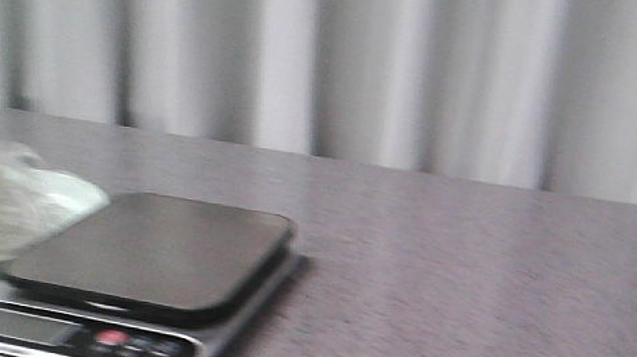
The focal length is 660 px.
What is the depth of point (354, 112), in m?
0.753
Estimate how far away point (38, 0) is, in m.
0.767
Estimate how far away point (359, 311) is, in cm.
44.3
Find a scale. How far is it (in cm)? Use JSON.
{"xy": [112, 315], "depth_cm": 36.7}
